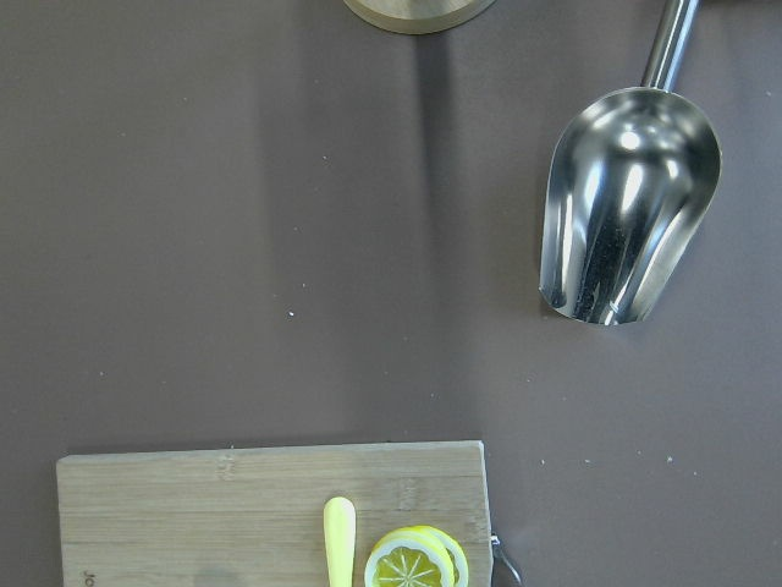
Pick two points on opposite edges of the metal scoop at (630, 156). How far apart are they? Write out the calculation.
Real size: about 9.4 cm
Edge pixels: (569, 126), (711, 197)
Apparent size = sqrt((711 - 569)^2 + (197 - 126)^2) = 159 px
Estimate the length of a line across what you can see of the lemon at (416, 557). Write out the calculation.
Real size: about 5.3 cm
Edge pixels: (369, 557), (450, 557)
Apparent size = 450 - 369 = 81 px
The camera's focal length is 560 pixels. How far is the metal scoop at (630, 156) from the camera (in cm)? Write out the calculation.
Depth = focal length * real size / apparent size = 560 * 9.4 / 159 = 33.1 cm
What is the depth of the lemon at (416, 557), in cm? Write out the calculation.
Depth = focal length * real size / apparent size = 560 * 5.3 / 81 = 36.6 cm
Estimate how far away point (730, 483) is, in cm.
36.0
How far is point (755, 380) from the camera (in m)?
0.360
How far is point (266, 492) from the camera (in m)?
0.407
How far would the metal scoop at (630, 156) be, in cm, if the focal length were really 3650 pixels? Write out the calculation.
Depth = focal length * real size / apparent size = 3650 * 9.4 / 159 = 215.8 cm
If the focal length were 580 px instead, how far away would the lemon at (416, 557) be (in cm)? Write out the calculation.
Depth = focal length * real size / apparent size = 580 * 5.3 / 81 = 38.0 cm
